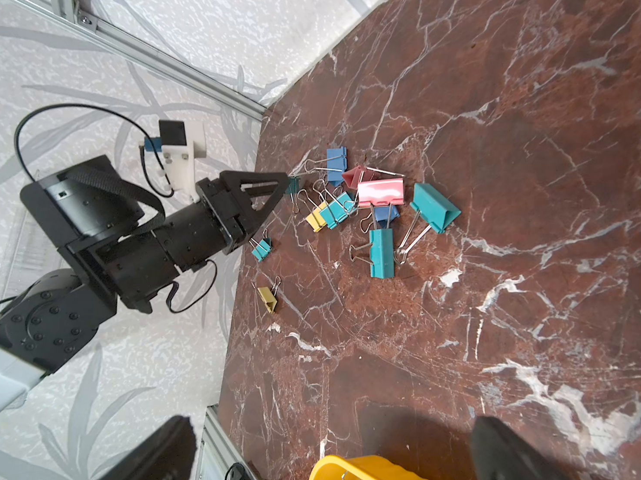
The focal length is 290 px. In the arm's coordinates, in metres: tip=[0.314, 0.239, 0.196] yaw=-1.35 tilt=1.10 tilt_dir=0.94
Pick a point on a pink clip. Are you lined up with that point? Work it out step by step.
Pink clip: at (380, 193)
Going straight down, the gripper lands at: (545, 387)
Gap right in the image ~ -0.120 m
Gap up in the image ~ 0.180 m
Image right, in the arm's axes = (cos(yaw), sin(yaw)) = (cos(-1.35), sin(-1.35)) = (0.219, -0.976)
Image up, in the arm's axes = (-sin(yaw), cos(yaw)) = (0.976, 0.219)
Move = gap right * image right + gap up * image up = -0.120 * (0.219, -0.976) + 0.180 * (0.976, 0.219) = (0.149, 0.157) m
Goal = tip + move = (0.314, 0.239) + (0.149, 0.157) = (0.463, 0.396) m
Distance to move = sqrt(0.149**2 + 0.157**2) = 0.216 m
Lined up (within 0.02 m)? 0.216 >= 0.02, so no
